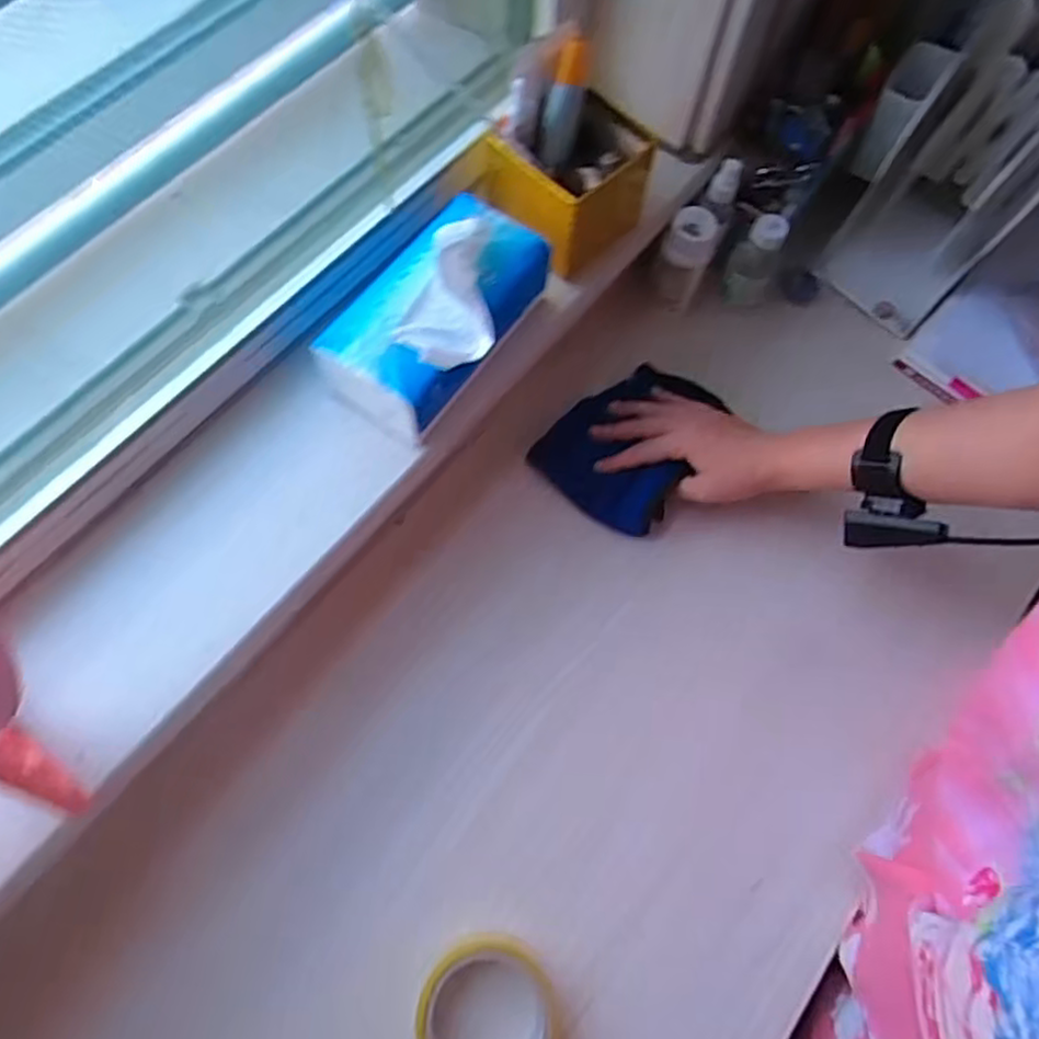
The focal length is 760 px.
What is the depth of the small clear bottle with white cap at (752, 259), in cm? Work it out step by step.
Opposite edges: (768, 213), (742, 306)
Real size ~ 9.6 cm
Size in the image = sqrt((768 - 742)**2 + (306 - 213)**2) = 97 px
Distance = focal length * real size / size in the image = 760 * 9.6 / 97 = 75.2 cm
